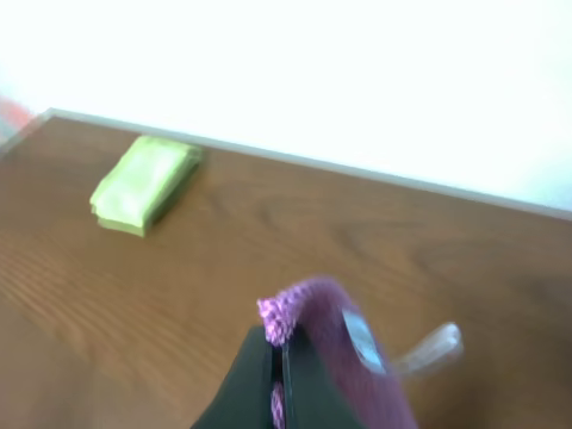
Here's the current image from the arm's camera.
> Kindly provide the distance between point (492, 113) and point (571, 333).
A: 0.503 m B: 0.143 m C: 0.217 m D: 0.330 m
C
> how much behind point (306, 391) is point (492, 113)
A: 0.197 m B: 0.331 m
B
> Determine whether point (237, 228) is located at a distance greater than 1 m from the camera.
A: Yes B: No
B
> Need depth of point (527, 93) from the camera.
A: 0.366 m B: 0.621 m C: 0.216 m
A
